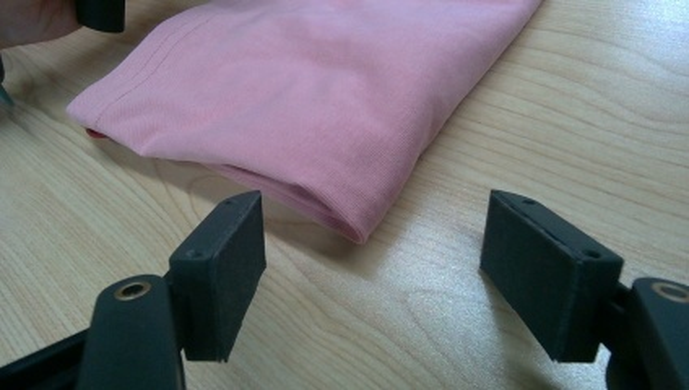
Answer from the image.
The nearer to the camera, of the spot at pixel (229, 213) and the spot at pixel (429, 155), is the spot at pixel (229, 213).
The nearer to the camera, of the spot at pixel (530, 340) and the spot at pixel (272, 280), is the spot at pixel (530, 340).
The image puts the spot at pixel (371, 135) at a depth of 11.2 cm.
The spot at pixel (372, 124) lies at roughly 11.4 cm from the camera.
